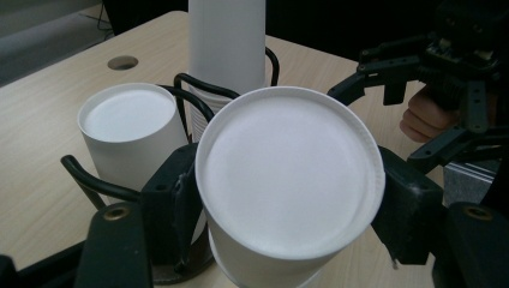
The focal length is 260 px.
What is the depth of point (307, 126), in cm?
8.3
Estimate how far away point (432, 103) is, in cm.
23.2
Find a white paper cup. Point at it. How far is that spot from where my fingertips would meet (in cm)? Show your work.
Where the fingertips would meet: at (277, 161), depth ≈ 11.4 cm
White paper cup: at (130, 123), depth ≈ 14.5 cm
Ahead = object depth - fingertip depth = 14.5 - 11.4 = 3.1 cm
Right of the fingertips ≈ -7.9 cm
Down from the fingertips ≈ -1.9 cm
Total distance = √(ahead² + right² + down²) = √(3.1² + (-7.9)² + (-1.9)²) = 8.7 cm
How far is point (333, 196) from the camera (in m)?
0.07
